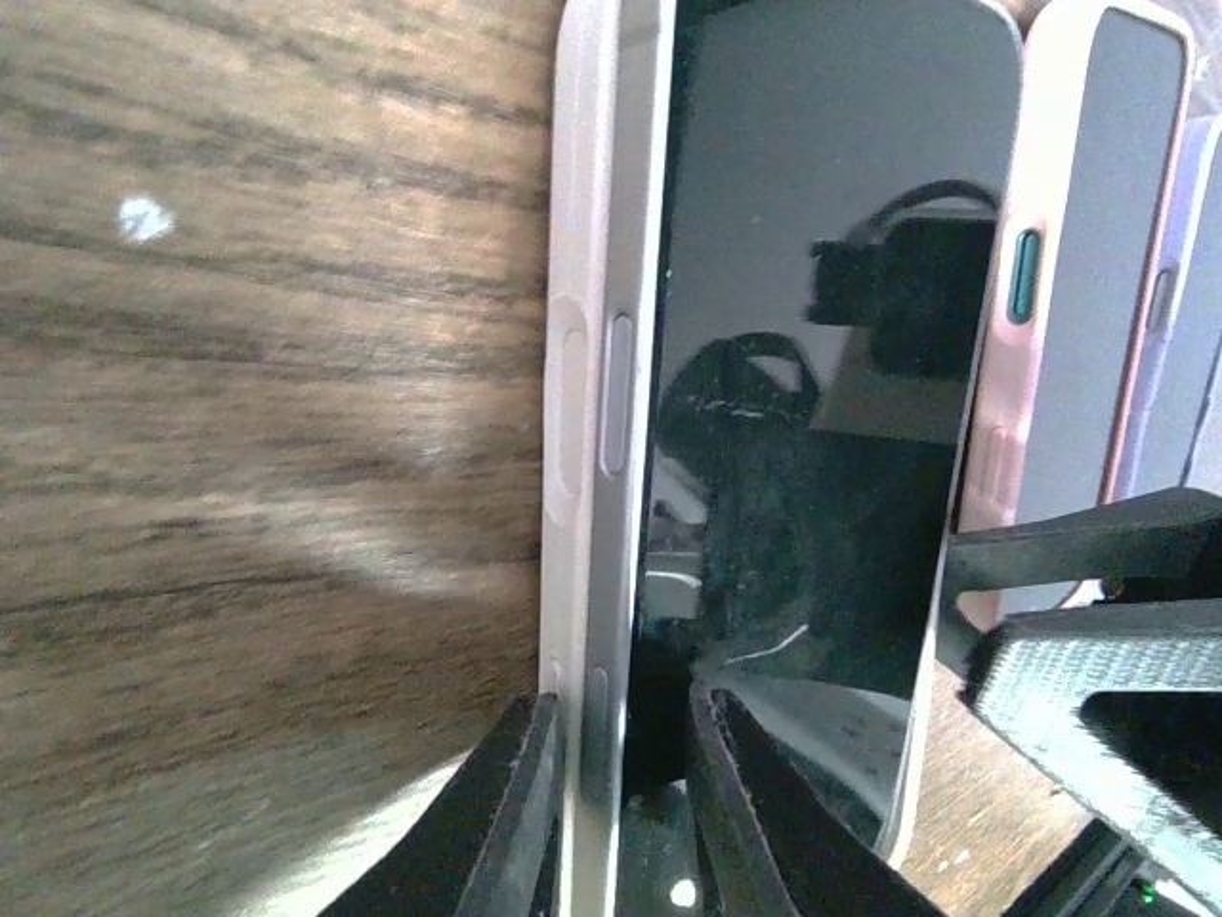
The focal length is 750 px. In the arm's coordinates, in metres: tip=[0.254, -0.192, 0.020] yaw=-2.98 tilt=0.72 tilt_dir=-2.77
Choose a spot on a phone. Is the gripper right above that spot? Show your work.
Phone: at (1110, 62)
Going straight down, the gripper lands at: (623, 737)
Gap right in the image ≈ 0.133 m
Gap up in the image ≈ 0.094 m
Image right, in the arm's axes = (cos(yaw), sin(yaw)) = (cos(-2.98), sin(-2.98)) = (-0.987, -0.161)
Image up, in the arm's axes = (-sin(yaw), cos(yaw)) = (0.161, -0.987)
Move = gap right × image right + gap up × image up = 0.133 × (-0.987, -0.161) + 0.094 × (0.161, -0.987) = (-0.116, -0.114) m
Target = tip + move = (0.254, -0.192) + (-0.116, -0.114) = (0.138, -0.306) m
Distance to move = √((-0.116)² + (-0.114)²) = 0.163 m
Lined up (within 0.02 m)? 0.163 ≥ 0.02, so no
